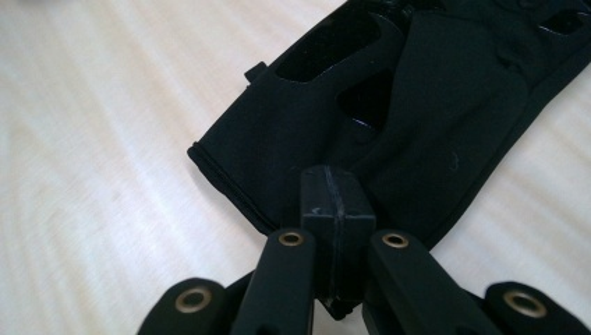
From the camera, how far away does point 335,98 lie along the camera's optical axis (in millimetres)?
126

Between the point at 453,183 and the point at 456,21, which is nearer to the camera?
the point at 453,183

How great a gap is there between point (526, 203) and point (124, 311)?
16.0 cm

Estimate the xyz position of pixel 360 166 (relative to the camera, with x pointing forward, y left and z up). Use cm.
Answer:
(10.5, -2.3, 0.0)

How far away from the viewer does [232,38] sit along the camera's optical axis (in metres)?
0.162

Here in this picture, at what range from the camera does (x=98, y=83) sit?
0.523 ft

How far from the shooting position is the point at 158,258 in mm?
123

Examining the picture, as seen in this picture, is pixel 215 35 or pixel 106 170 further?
pixel 215 35

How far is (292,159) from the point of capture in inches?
4.43

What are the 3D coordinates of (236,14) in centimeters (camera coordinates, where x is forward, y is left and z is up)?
(16.6, 3.2, 8.4)

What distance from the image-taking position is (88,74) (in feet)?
0.532

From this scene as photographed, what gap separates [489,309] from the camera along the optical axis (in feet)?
0.178

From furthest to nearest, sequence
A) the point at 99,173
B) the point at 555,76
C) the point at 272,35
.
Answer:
the point at 272,35
the point at 99,173
the point at 555,76

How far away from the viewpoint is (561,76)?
0.118 metres

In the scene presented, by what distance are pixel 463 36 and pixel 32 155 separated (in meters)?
0.214

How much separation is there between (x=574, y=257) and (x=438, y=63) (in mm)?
89

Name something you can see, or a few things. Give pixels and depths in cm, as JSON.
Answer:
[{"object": "black glove", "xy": [425, 110], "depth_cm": 11.6}]

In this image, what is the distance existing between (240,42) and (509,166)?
13.4 centimetres
